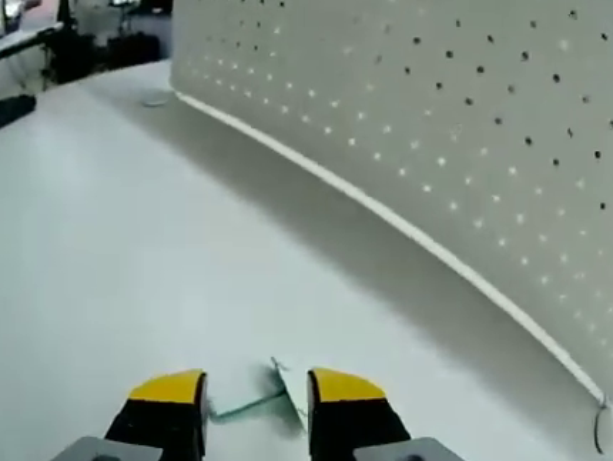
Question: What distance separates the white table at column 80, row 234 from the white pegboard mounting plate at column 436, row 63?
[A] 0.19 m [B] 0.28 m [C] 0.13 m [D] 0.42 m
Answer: [B] 0.28 m

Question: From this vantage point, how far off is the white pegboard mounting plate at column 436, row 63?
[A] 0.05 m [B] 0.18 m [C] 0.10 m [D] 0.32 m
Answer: [B] 0.18 m

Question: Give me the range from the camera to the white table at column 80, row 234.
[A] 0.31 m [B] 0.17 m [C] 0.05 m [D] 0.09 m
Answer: [B] 0.17 m

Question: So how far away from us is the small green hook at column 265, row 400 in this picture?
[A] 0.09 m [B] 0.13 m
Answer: [B] 0.13 m

